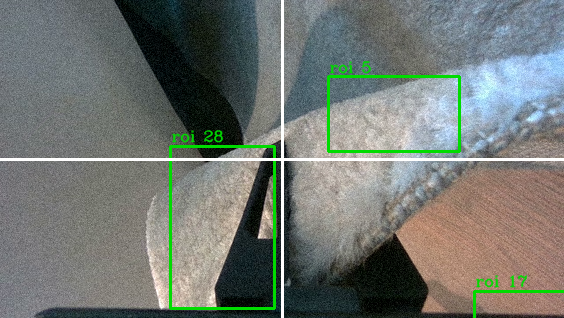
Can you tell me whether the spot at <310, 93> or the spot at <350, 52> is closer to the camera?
the spot at <350, 52>
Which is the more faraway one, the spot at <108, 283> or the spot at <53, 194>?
the spot at <108, 283>
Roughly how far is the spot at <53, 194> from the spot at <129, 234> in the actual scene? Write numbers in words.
eleven centimetres
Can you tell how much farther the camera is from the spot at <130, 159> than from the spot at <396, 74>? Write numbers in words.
seven centimetres
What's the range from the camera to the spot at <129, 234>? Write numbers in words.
thirty-six centimetres
